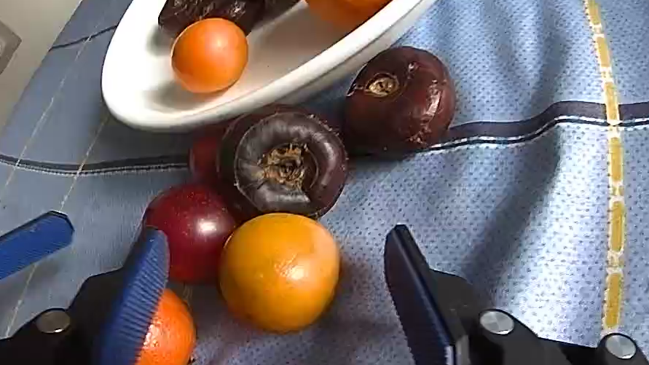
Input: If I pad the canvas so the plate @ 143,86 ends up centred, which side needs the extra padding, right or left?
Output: left
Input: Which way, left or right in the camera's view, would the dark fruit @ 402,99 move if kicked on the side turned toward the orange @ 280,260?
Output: right
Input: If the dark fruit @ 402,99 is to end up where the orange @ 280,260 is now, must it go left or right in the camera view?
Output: left
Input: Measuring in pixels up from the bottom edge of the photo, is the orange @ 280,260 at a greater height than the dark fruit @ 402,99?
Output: no
